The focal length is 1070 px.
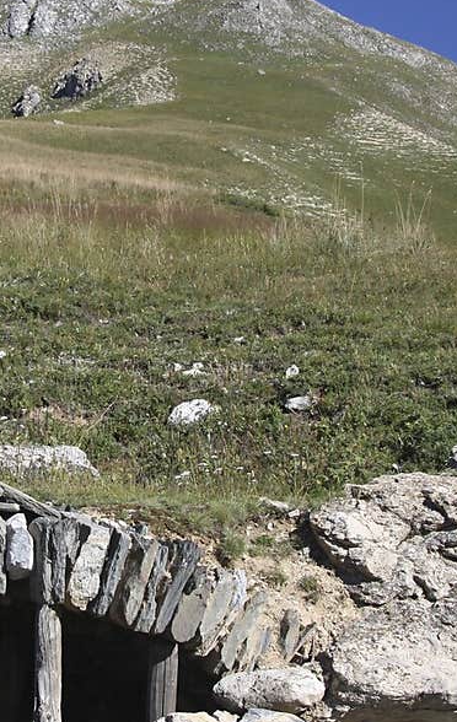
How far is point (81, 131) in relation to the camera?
151ft

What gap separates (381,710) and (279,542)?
5.61 feet

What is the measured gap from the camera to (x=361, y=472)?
10.6m

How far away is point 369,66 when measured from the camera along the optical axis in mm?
80311

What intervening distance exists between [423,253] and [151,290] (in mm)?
5544

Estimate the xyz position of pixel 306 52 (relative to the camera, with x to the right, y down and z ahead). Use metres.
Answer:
(5.66, -23.01, 82.08)

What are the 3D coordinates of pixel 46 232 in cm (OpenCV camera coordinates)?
(-337, -237, 1963)

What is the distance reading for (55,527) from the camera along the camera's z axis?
6.94 m

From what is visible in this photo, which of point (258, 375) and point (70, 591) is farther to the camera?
point (258, 375)

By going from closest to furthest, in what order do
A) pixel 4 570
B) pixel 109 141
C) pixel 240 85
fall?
pixel 4 570 < pixel 109 141 < pixel 240 85

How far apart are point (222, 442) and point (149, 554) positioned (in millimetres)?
4564

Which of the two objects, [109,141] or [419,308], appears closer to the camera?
[419,308]

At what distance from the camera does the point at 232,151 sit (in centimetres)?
4406

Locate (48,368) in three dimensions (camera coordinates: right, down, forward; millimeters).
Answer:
(-2252, 97, 13224)

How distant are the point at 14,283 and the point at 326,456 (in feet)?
24.2

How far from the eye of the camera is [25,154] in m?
35.9

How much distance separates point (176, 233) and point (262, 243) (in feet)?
6.73

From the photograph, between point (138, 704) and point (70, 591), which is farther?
point (138, 704)

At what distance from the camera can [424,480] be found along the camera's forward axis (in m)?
9.26

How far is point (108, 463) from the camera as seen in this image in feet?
36.7

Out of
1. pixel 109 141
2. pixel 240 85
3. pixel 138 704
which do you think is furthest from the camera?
pixel 240 85

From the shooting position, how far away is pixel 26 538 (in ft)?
22.7

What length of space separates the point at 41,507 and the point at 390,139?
49.8 m
